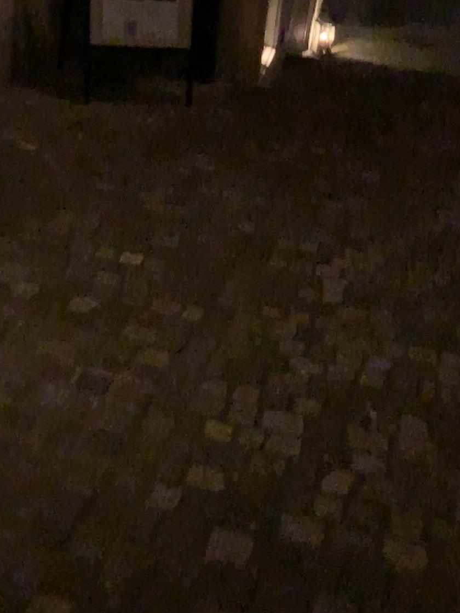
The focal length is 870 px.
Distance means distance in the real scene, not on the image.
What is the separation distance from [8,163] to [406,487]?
2.32 meters

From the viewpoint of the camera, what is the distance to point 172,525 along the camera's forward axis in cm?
189

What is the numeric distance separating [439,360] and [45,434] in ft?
3.97

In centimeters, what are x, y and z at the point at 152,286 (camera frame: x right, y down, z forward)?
(-26, -7, 288)

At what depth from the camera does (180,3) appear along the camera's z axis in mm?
4645

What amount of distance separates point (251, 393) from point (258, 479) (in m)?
0.37

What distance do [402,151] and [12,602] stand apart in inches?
136

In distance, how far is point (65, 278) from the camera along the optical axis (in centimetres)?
285

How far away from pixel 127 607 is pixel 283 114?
3519mm

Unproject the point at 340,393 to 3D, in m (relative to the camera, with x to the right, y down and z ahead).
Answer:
(0.31, 0.24, 2.43)

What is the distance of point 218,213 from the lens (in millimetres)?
3493

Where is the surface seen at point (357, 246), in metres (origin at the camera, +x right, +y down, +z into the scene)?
(0.49, -0.23, 3.37)

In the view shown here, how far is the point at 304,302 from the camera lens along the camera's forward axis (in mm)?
2899

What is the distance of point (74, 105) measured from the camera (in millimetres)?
4479

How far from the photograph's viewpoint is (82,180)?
3.61 m

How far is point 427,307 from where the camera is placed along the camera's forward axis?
9.73 ft

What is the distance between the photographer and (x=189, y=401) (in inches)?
91.7
